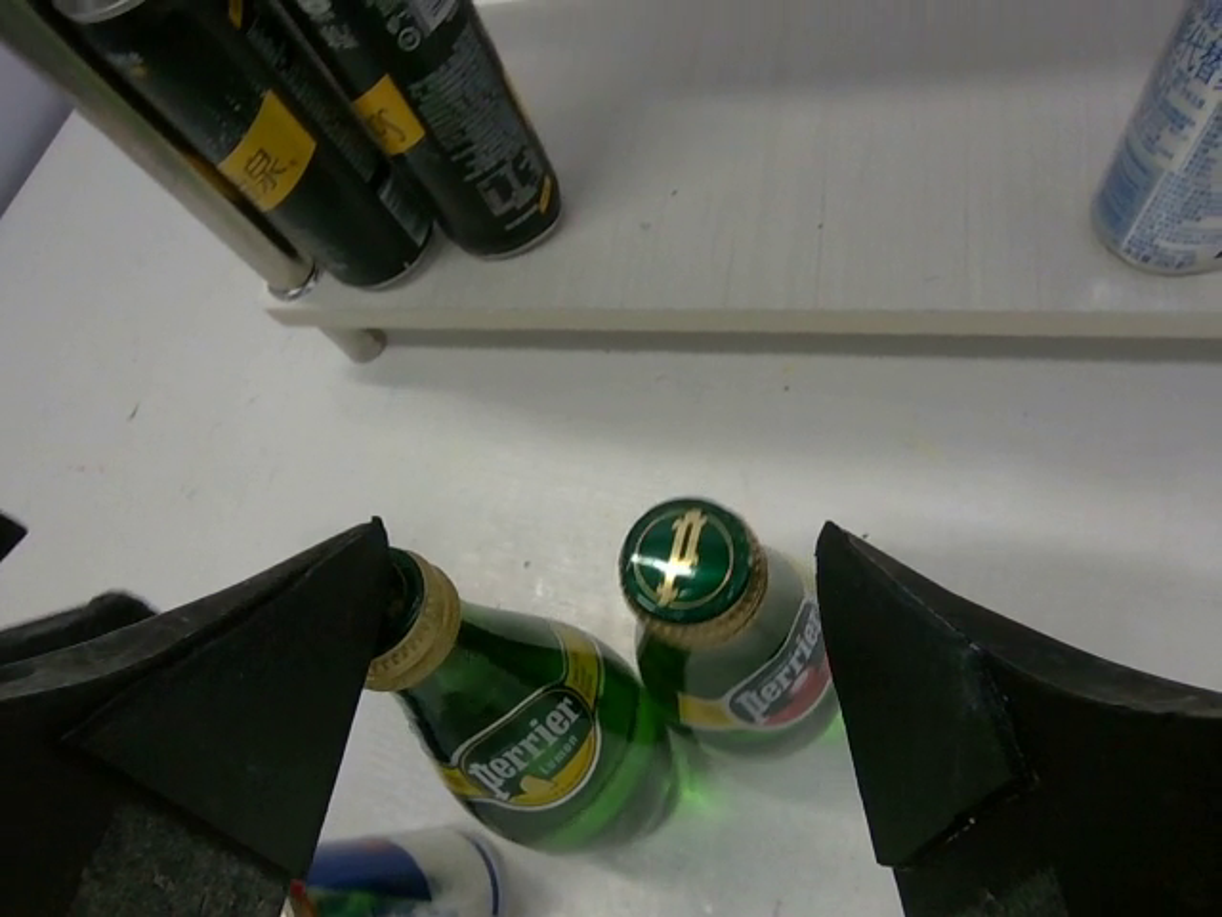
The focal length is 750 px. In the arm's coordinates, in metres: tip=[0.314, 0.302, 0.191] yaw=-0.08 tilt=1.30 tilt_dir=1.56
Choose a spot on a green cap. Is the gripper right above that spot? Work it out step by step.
Green cap: pixel (690, 558)
Spot straight below the gripper: (729, 670)
Offset right in the image ≈ 0.019 m (measured in the arm's xy plane; from this camera angle, the point appears left of the landing spot)
Offset up in the image ≈ -0.006 m (measured in the arm's xy plane; from this camera angle, the point appears above the landing spot)
Image right, in the arm's axes = (cos(yaw), sin(yaw)) = (cos(-0.08), sin(-0.08)) = (0.997, -0.080)
Image up, in the arm's axes = (-sin(yaw), cos(yaw)) = (0.080, 0.997)
Move = offset right · image right + offset up · image up = 0.019 · (0.997, -0.080) + (-0.006) · (0.080, 0.997) = (0.018, -0.008) m
New position = tip + move = (0.314, 0.302) + (0.018, -0.008) = (0.332, 0.294) m
Length of the move = √(0.018² + (-0.008)²) = 0.01970 m
Lined up (within 0.02 m)? 0.01970 < 0.02, so yes
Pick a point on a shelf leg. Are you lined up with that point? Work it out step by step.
Shelf leg: pixel (363, 344)
Spot straight below the gripper: (729, 670)
Offset right in the image ≈ -0.186 m
Offset up in the image ≈ 0.174 m
Image right, in the arm's axes = (cos(yaw), sin(yaw)) = (cos(-0.08), sin(-0.08)) = (0.997, -0.080)
Image up, in the arm's axes = (-sin(yaw), cos(yaw)) = (0.080, 0.997)
Move = offset right · image right + offset up · image up = -0.186 · (0.997, -0.080) + 0.174 · (0.080, 0.997) = (-0.172, 0.188) m
New position = tip + move = (0.314, 0.302) + (-0.172, 0.188) = (0.142, 0.490) m
Length of the move = √((-0.172)² + 0.188²) = 0.255 m
Lined up (within 0.02 m)? 0.255 ≥ 0.02, so no
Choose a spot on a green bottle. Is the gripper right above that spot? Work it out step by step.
Green bottle: pixel (537, 725)
Spot straight below the gripper: (729, 670)
Offset right in the image ≈ -0.032 m
Offset up in the image ≈ -0.030 m
Image right, in the arm's axes = (cos(yaw), sin(yaw)) = (cos(-0.08), sin(-0.08)) = (0.997, -0.080)
Image up, in the arm's axes = (-sin(yaw), cos(yaw)) = (0.080, 0.997)
Move = offset right · image right + offset up · image up = -0.032 · (0.997, -0.080) + (-0.030) · (0.080, 0.997) = (-0.034, -0.027) m
New position = tip + move = (0.314, 0.302) + (-0.034, -0.027) = (0.280, 0.275) m
Length of the move = √((-0.034)² + (-0.027)²) = 0.043 m
Lined up (within 0.02 m)? 0.043 ≥ 0.02, so no
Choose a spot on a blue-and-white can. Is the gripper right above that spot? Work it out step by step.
Blue-and-white can: pixel (1159, 195)
Spot straight below the gripper: (729, 670)
Offset right in the image ≈ 0.157 m
Offset up in the image ≈ 0.126 m
Image right, in the arm's axes = (cos(yaw), sin(yaw)) = (cos(-0.08), sin(-0.08)) = (0.997, -0.080)
Image up, in the arm's axes = (-sin(yaw), cos(yaw)) = (0.080, 0.997)
Move = offset right · image right + offset up · image up = 0.157 · (0.997, -0.080) + 0.126 · (0.080, 0.997) = (0.167, 0.113) m
New position = tip + move = (0.314, 0.302) + (0.167, 0.113) = (0.481, 0.415) m
Length of the move = √(0.167² + 0.113²) = 0.202 m
Lined up (within 0.02 m)? 0.202 ≥ 0.02, so no
